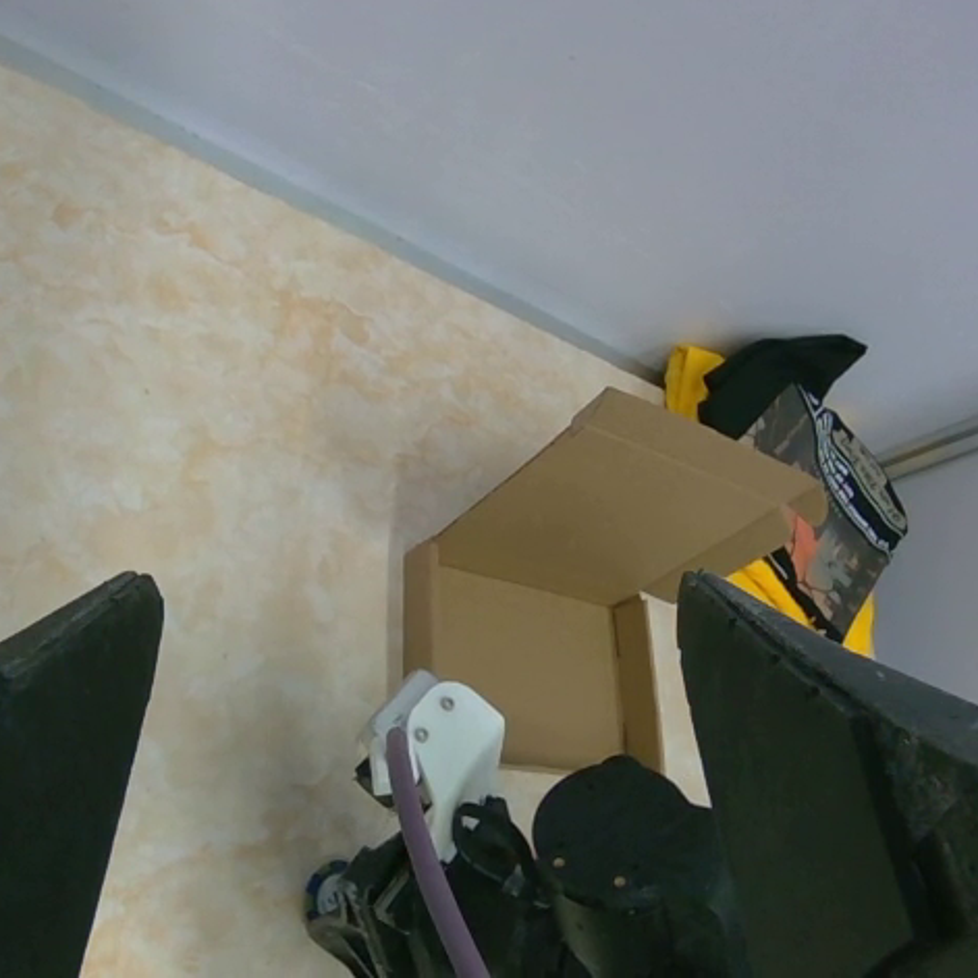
<question>How far should the hand move laterally to line up with the box located at 648,501, in millimeters? Count right as positive.</question>
<answer>146</answer>
<question>how far do I still have to push forward to be even with the box located at 648,501
Report lengths in millimeters.</question>
<answer>271</answer>
